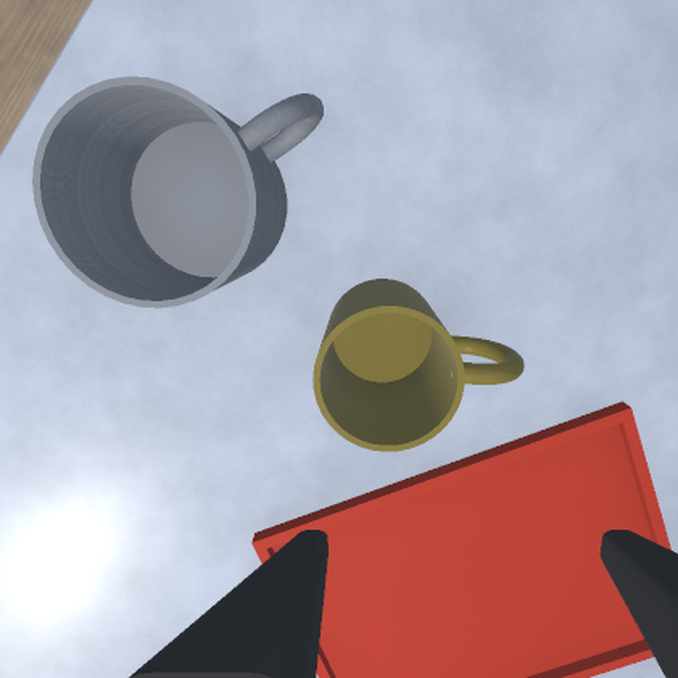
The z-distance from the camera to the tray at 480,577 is 376 mm.
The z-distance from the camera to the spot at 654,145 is 319 mm.
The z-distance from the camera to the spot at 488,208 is 330 mm.
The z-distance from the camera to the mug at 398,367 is 348 mm.
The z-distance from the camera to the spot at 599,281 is 336 mm.
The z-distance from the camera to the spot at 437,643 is 388 mm.
